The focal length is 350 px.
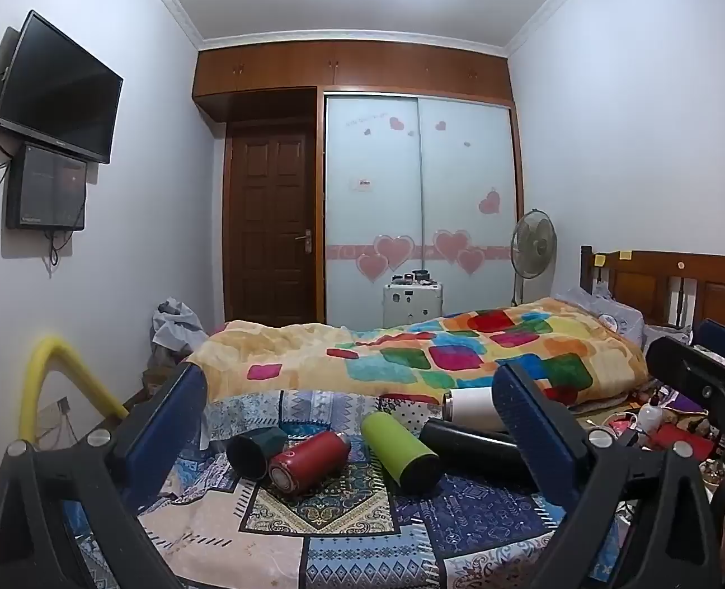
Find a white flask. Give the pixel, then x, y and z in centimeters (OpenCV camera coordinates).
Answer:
[473,407], at (18.1, 18.6, 52.1)

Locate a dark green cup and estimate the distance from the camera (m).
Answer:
[252, 452], 0.423 m

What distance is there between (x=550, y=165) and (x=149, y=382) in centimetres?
281.7

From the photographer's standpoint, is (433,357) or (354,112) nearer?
(433,357)

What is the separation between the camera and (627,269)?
129.8 centimetres

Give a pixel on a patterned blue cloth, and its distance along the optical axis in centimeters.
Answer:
(328, 550), 29.7 centimeters

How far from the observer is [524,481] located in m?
0.384

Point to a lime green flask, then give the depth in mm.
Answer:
(400, 452), 419 mm

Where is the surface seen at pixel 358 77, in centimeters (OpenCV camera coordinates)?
(-1.5, -157.6, 215.4)

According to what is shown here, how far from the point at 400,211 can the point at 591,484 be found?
2.390 meters

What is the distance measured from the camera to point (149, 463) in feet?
0.231

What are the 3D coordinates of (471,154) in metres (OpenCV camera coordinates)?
(0.822, -1.022, 2.312)

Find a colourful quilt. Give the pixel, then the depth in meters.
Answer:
(434, 354), 1.040 meters

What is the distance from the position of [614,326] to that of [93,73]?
7.838ft

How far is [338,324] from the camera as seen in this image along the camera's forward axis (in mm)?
2430

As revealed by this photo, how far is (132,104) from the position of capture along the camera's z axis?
1336mm

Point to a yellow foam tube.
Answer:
(32, 381)

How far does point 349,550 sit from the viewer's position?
29.8 cm

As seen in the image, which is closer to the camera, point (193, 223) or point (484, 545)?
point (484, 545)

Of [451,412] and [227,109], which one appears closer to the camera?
[451,412]

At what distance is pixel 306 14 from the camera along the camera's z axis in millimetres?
1802

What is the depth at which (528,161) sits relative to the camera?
222.3 cm

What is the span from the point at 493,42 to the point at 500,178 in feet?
3.870
